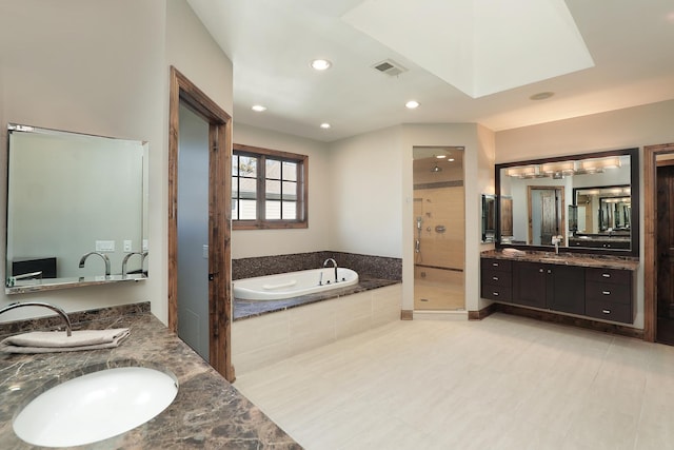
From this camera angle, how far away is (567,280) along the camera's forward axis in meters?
3.67

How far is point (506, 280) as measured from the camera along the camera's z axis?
4.13 m

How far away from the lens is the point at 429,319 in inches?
166

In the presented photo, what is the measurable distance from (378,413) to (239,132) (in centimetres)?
359

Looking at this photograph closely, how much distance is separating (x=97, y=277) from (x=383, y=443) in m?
1.80

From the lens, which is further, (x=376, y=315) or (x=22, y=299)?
(x=376, y=315)

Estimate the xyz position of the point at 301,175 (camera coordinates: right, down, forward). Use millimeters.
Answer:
(-553, -775, 4918)

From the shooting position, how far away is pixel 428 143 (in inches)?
168

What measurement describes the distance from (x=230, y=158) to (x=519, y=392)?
9.66 ft

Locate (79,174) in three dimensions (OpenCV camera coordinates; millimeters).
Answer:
(-1145, -225, 1396)

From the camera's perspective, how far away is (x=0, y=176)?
1197mm

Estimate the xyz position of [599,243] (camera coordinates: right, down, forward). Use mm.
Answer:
(3239, 234, 3871)

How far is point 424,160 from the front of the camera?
181 inches

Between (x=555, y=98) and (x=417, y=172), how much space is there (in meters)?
1.75

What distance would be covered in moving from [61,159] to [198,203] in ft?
4.54

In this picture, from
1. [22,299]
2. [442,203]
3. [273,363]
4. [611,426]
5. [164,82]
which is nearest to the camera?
[22,299]

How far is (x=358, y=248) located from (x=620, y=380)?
312cm

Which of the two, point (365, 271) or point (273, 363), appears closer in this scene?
point (273, 363)

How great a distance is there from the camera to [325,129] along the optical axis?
4480mm

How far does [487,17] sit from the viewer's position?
9.42ft

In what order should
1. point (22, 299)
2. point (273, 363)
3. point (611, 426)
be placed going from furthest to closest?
point (273, 363)
point (611, 426)
point (22, 299)

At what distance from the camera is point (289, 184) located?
479 cm

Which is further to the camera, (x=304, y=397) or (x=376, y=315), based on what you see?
(x=376, y=315)
